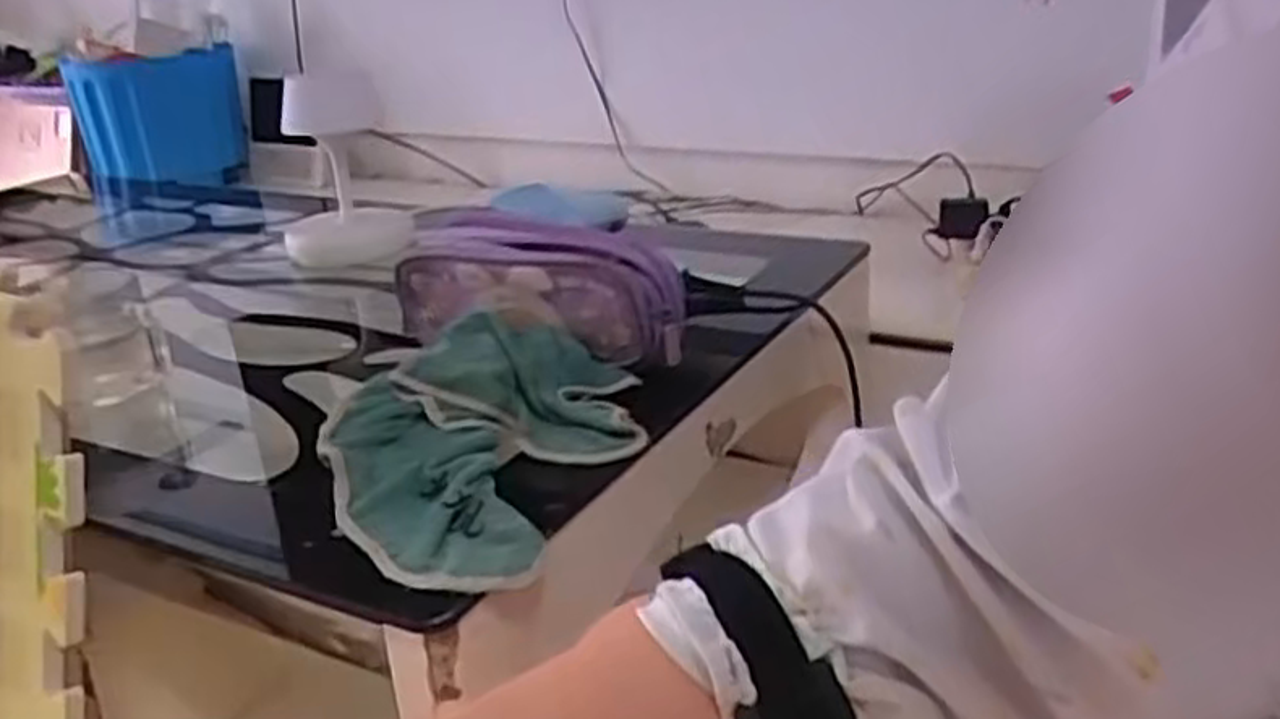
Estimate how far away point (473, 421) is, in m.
0.653
